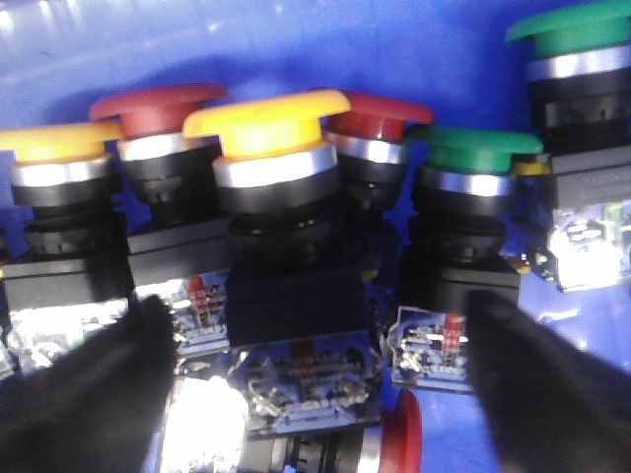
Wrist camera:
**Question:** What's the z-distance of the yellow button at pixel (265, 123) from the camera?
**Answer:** 0.101 m

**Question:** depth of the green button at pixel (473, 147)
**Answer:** 0.125 m

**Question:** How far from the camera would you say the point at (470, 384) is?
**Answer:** 0.112 m

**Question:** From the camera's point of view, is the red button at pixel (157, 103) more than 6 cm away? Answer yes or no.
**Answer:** yes

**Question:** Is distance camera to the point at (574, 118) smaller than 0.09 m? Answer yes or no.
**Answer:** no

